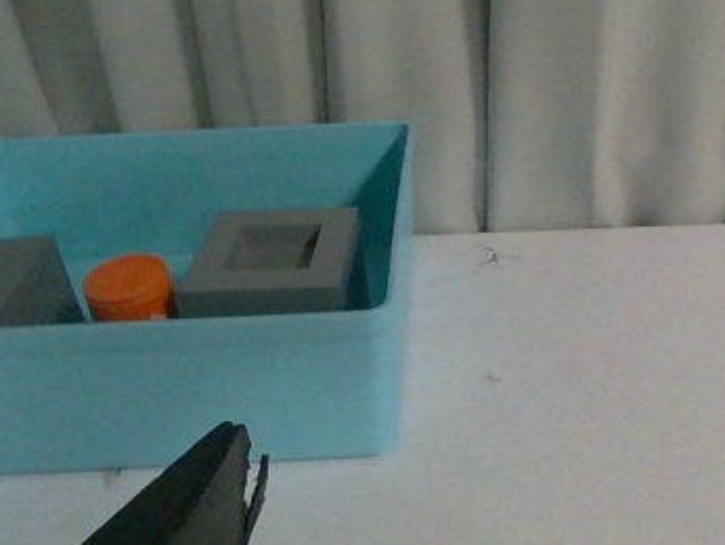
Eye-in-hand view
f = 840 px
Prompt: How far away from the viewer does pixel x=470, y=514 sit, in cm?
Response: about 41.8 cm

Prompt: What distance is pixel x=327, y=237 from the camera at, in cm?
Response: about 49.7 cm

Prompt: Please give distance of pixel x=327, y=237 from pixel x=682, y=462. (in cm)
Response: about 23.5 cm

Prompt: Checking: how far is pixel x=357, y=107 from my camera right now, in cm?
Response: about 59.2 cm

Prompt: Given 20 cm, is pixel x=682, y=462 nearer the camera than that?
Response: no

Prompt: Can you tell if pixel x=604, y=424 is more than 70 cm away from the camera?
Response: no

